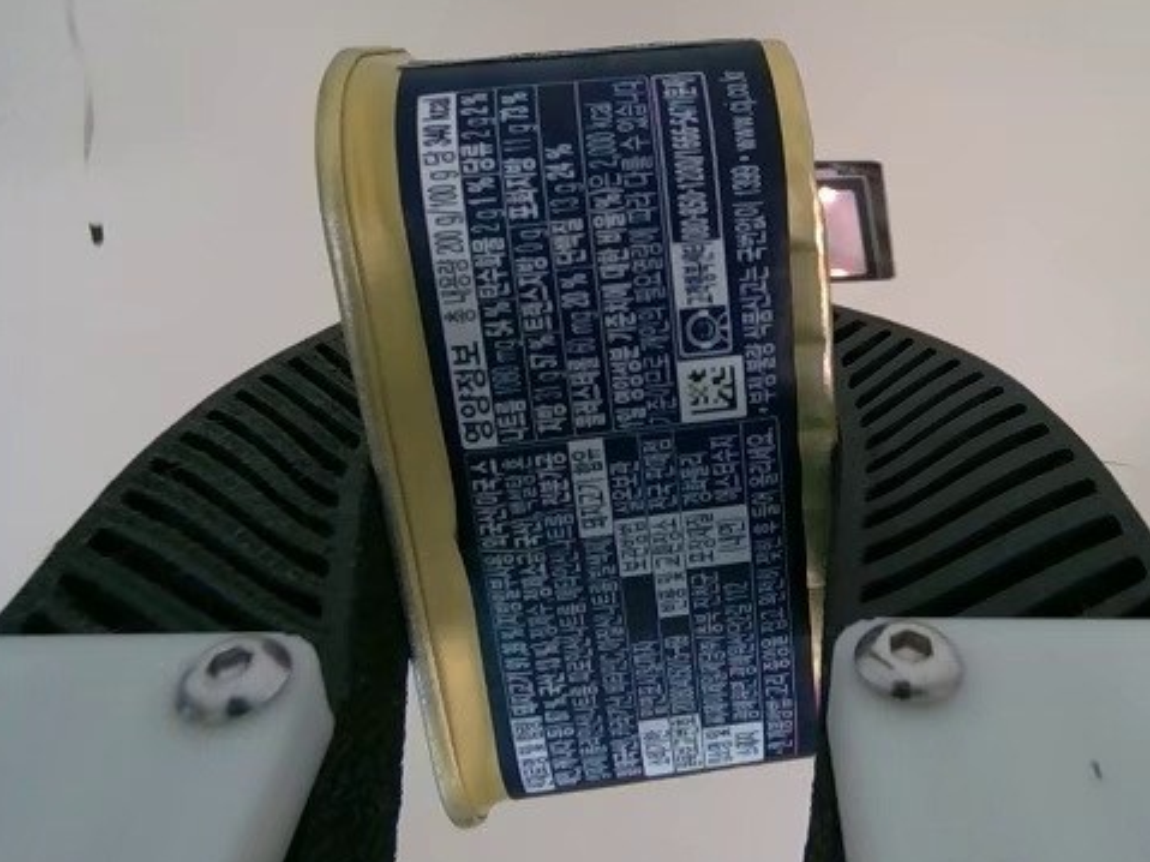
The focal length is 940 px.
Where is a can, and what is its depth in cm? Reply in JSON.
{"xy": [579, 262], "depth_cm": 9.3}
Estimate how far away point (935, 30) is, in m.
0.422
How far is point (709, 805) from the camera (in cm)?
34.1
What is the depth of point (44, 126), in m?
0.300
